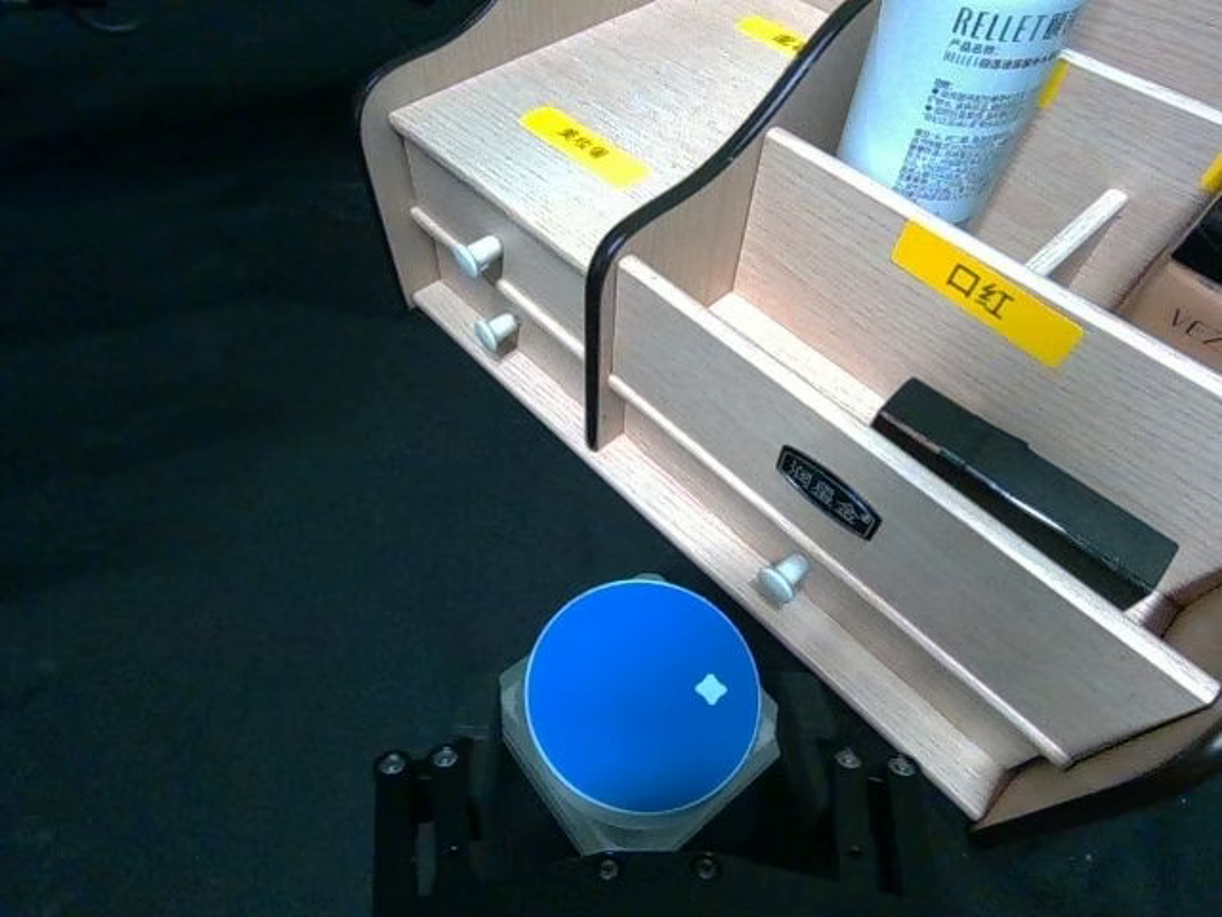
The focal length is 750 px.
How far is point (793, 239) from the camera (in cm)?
22.3
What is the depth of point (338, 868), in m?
0.196
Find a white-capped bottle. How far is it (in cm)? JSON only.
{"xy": [957, 71], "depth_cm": 17.2}
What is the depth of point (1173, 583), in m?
0.190
